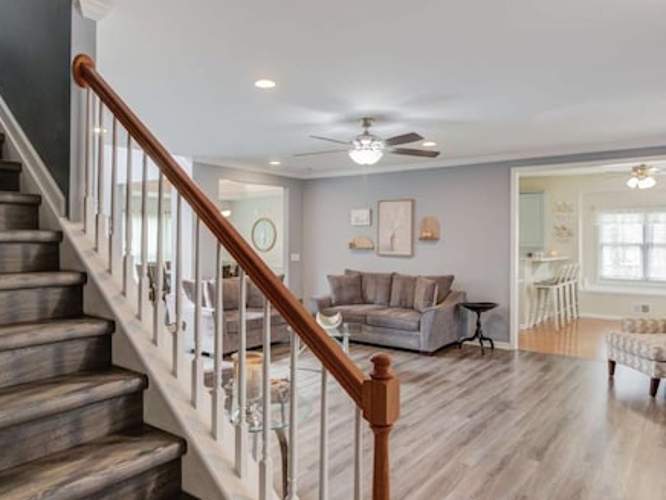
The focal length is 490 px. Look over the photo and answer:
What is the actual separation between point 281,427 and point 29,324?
1.18 meters

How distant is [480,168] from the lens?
6.50 m

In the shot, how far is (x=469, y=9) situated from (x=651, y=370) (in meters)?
3.64

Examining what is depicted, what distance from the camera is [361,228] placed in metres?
7.70

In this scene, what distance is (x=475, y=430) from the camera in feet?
11.6

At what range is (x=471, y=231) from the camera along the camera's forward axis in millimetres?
6608

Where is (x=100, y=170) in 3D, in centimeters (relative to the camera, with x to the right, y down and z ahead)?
(-107, -37, 227)

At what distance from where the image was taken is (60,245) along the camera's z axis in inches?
89.6

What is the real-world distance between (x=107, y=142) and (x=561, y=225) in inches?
292

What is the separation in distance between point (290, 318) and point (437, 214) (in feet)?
18.7

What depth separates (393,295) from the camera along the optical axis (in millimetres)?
6860

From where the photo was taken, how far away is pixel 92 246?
2220 mm

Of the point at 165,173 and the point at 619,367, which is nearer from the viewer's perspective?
the point at 165,173

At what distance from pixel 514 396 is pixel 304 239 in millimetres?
4810

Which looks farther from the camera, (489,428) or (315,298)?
(315,298)

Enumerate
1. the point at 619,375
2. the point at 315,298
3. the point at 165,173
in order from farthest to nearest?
the point at 315,298
the point at 619,375
the point at 165,173

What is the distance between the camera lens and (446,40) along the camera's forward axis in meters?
2.76

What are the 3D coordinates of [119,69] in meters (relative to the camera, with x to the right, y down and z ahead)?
(-1.47, -1.25, 3.43)

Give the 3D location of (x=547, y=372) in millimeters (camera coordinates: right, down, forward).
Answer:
(2275, 1291, 5099)

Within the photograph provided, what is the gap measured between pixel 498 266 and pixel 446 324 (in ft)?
3.45

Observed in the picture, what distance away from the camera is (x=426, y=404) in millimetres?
4120

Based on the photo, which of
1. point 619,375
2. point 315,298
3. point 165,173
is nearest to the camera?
point 165,173

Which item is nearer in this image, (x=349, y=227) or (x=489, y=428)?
(x=489, y=428)
